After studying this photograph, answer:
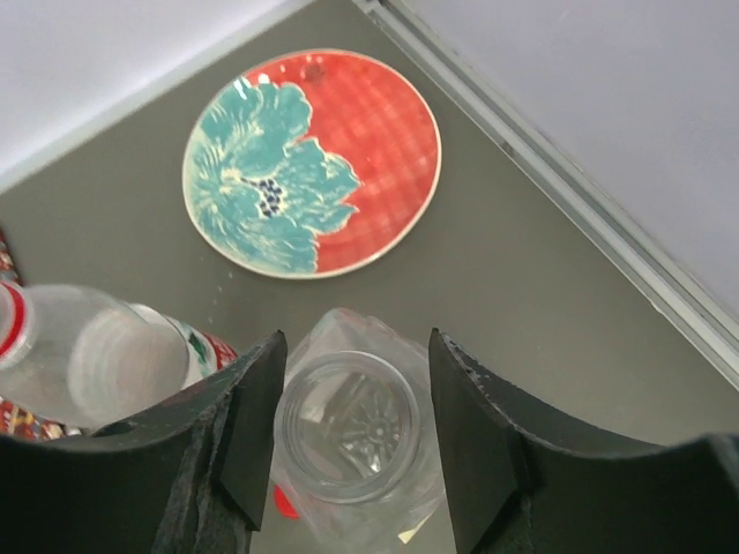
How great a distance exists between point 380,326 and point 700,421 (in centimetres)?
23.2

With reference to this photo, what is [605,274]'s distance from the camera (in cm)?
34.8

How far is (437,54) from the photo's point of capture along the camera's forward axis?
437 mm

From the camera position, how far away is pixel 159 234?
0.39m

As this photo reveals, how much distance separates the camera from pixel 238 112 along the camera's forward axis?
1.333ft

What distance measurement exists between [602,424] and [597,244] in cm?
13.8

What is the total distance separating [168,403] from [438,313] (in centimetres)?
27.7

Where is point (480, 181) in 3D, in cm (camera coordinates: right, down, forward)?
(9.4, -8.4, 38.2)

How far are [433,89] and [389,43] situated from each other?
7.2 cm

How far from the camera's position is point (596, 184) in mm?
379

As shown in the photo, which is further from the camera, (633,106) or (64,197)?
(64,197)

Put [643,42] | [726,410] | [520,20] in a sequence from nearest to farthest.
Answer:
[643,42], [726,410], [520,20]

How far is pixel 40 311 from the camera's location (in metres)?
0.16

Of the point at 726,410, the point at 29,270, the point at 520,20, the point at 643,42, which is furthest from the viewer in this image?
the point at 29,270

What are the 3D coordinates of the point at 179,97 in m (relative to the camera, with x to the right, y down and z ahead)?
(-0.187, -0.181, 0.442)

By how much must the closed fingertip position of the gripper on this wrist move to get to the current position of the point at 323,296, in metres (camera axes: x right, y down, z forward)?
(-0.033, -0.008, 0.213)

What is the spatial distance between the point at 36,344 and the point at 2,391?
0.03m

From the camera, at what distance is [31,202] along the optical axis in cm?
42.0

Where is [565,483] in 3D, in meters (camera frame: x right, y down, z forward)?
(0.023, 0.024, 0.053)

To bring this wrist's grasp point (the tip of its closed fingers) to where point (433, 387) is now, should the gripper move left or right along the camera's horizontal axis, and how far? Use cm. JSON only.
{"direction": "right", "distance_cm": 2.4}

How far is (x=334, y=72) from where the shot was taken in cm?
40.7

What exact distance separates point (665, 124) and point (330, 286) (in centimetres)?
26.5

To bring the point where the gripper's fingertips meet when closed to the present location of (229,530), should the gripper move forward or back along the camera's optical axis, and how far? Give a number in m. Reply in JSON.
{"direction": "back", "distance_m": 0.062}

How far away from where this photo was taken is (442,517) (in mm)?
306

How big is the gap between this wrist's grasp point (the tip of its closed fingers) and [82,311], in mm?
112

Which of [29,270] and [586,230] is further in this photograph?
[29,270]

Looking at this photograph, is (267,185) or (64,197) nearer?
(267,185)
